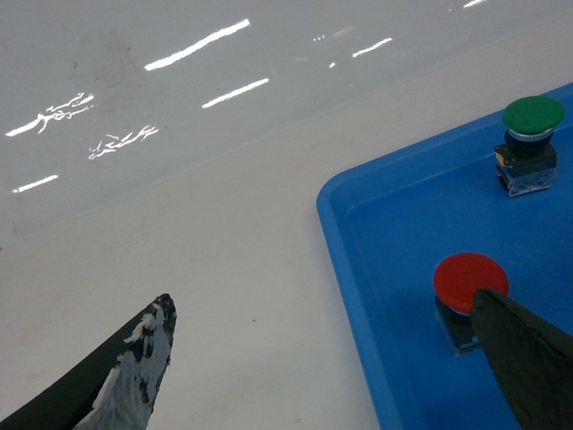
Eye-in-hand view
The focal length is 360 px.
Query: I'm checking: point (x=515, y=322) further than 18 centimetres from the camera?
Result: No.
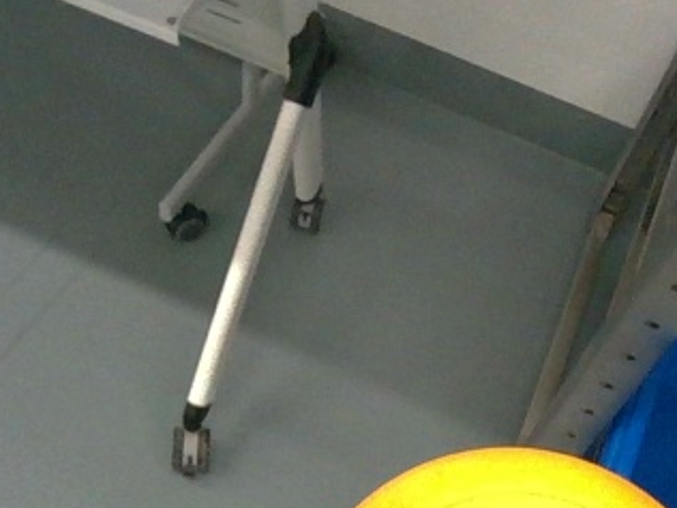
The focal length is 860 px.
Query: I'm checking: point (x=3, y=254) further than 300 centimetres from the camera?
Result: No.
